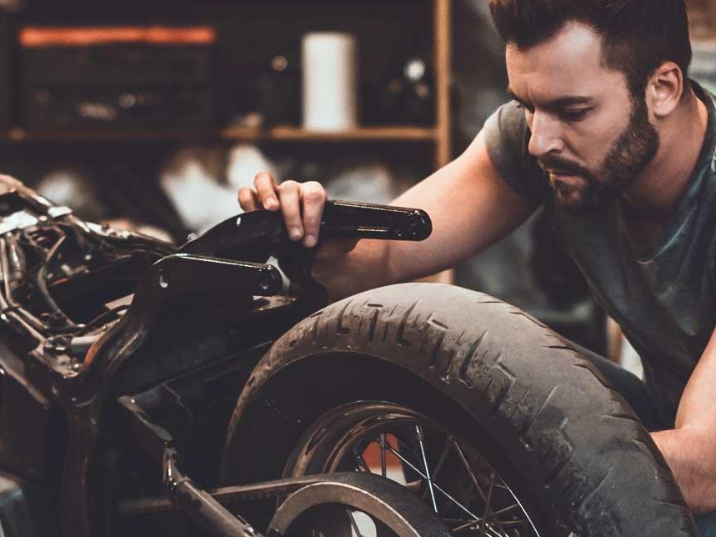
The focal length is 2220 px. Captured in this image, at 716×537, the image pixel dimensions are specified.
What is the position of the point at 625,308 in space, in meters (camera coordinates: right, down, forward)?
(0.22, 0.03, 1.85)

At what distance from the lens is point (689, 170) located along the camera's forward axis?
5.76 ft

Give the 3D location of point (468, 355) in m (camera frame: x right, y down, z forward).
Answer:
(0.07, 0.06, 1.41)

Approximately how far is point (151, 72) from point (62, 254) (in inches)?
117

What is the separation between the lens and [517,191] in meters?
1.96

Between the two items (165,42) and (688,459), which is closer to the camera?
(688,459)

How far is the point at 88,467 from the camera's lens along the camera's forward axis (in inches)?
69.9

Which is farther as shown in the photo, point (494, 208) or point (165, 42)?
point (165, 42)

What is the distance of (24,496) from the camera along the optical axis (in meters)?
1.88

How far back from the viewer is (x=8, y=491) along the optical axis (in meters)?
1.87

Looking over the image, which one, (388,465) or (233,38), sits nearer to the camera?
(388,465)

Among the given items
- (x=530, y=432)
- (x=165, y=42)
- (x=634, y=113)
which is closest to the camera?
(x=530, y=432)

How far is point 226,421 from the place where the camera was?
5.85 ft

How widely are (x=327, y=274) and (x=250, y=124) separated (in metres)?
3.17

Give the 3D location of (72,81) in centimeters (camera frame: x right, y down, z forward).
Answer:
(-63, -41, 493)

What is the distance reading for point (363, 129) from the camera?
16.7 feet

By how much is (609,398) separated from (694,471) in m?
0.17

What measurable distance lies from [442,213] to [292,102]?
316cm

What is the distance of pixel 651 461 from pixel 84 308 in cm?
77

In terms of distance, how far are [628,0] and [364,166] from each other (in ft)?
11.4

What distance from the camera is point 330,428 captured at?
1.57 meters

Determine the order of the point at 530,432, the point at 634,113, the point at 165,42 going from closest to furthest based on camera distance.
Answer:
the point at 530,432
the point at 634,113
the point at 165,42

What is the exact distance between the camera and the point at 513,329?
1416 mm
